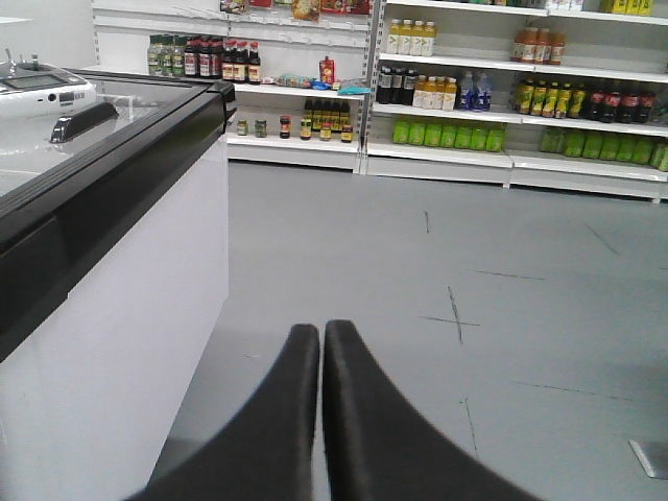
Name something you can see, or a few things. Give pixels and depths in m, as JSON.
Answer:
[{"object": "scale", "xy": [37, 90], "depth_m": 0.708}]

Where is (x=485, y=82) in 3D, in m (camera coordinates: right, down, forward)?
(0.986, -0.880, 3.129)

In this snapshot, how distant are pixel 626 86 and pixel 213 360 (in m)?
3.068

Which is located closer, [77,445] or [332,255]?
[77,445]

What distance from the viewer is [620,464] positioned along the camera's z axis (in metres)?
1.291

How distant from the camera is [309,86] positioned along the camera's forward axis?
10.526ft

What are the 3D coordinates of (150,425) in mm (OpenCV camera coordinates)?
(-253, 291, 769)

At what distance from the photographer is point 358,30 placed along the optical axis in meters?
3.306

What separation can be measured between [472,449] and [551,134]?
2.615 meters

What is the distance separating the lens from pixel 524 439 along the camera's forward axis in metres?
1.345

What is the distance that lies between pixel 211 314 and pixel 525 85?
9.027 feet

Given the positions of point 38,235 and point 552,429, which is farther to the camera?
point 552,429

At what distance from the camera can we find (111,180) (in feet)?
1.760

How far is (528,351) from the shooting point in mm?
1690

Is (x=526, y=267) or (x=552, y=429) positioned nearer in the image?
(x=552, y=429)

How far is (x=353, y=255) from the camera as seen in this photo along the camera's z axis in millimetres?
2230

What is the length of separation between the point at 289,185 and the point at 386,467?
2916 millimetres

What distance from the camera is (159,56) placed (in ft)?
10.553
